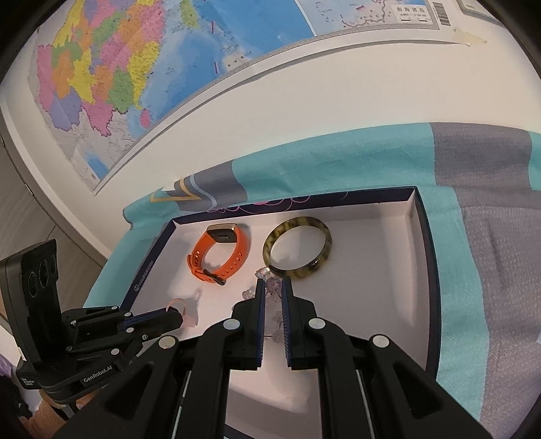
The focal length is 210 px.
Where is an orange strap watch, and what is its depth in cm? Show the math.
Position in the image: (230, 232)
Edge pixels: (200, 279), (239, 227)
Apparent size = sqrt((239 - 200)**2 + (279 - 227)**2) = 65 px
True size ~ 6.5 cm
Distance from the camera = focal length * true size / apparent size = 210 * 6.5 / 65 = 21.0 cm
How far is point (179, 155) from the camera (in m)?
0.306
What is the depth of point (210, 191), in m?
0.320
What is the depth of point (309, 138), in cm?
22.4
